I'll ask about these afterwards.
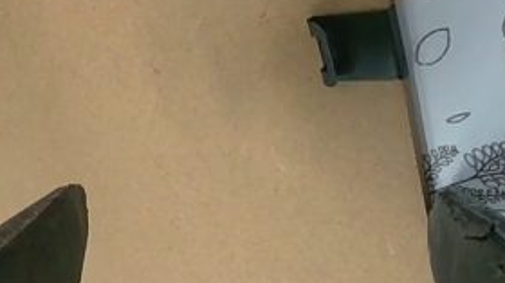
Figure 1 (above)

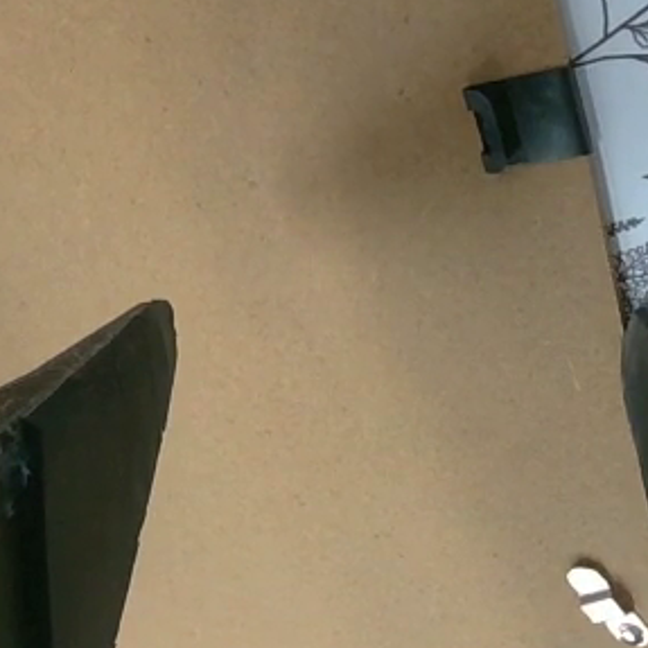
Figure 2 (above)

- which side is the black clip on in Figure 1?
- right
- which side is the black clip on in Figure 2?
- right
